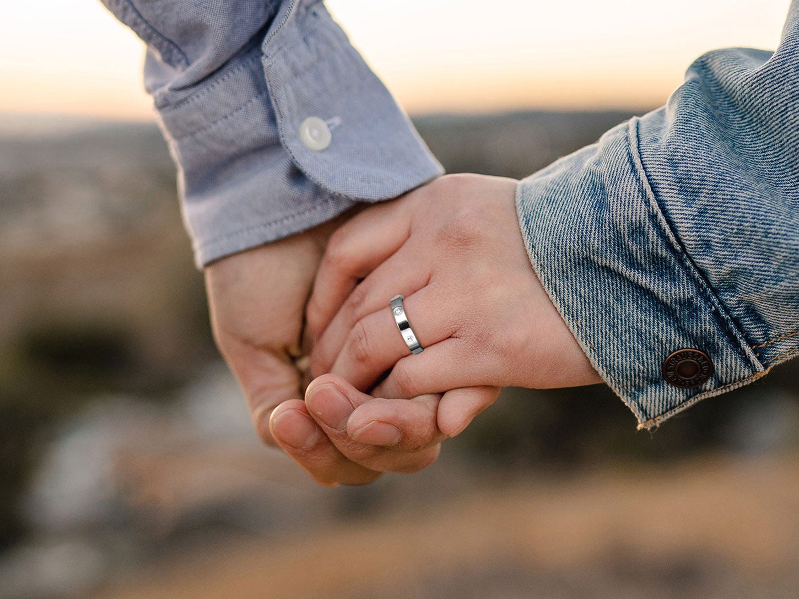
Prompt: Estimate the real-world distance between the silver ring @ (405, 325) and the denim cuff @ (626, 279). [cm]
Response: It's about 7.7 centimetres.

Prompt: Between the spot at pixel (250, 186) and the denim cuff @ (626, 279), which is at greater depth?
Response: The spot at pixel (250, 186) lies farther out.

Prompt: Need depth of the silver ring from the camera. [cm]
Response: Close to 31.1 centimetres.

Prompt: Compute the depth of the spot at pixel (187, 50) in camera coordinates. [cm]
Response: The camera is 32.4 centimetres from the spot at pixel (187, 50).

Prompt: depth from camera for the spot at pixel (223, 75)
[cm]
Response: Roughly 32.2 centimetres.

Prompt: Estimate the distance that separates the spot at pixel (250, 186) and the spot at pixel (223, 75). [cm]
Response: Looks like 4.0 centimetres.

